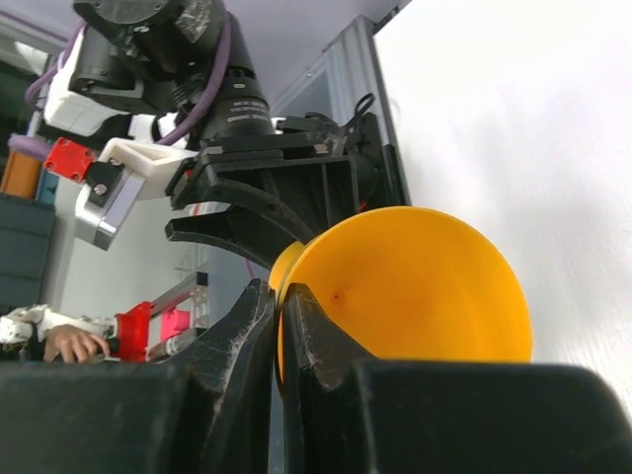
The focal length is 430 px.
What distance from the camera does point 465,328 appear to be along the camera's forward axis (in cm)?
16.8

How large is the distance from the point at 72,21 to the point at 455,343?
724mm

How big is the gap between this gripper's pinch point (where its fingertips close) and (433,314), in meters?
0.065

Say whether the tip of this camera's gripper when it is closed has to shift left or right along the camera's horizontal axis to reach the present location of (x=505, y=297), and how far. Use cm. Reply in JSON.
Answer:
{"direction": "right", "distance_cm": 8.1}

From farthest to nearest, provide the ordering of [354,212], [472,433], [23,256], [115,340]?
[23,256] → [115,340] → [354,212] → [472,433]

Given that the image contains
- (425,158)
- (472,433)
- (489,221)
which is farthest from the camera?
(425,158)

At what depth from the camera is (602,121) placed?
0.381 meters

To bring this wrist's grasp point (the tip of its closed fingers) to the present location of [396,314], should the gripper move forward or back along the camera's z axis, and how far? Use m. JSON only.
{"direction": "forward", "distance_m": 0.028}

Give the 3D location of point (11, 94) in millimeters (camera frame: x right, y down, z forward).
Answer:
(-2086, -979, 2751)

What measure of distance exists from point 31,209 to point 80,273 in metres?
0.411

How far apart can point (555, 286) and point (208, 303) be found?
66.0cm

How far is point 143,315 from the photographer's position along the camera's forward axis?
1055 mm

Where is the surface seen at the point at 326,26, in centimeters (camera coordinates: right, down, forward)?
(1.6, -34.6, 69.8)

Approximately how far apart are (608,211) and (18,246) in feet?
7.826

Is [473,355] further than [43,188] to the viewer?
No

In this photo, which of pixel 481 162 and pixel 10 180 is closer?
pixel 481 162

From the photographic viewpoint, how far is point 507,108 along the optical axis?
45.5 centimetres

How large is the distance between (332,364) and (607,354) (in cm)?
35.5

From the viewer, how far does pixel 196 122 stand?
0.268 meters

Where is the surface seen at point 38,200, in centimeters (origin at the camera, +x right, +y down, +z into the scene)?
(-148.0, -19.2, 215.7)

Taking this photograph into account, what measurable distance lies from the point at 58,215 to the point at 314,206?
2.391m

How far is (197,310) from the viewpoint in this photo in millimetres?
913

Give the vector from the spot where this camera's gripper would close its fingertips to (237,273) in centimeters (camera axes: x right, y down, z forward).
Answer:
(-13.7, 5.1, 65.6)

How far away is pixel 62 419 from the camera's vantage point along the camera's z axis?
0.098ft

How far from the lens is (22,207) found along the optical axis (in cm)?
208.6

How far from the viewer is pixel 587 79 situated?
399mm

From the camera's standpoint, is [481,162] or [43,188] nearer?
[481,162]
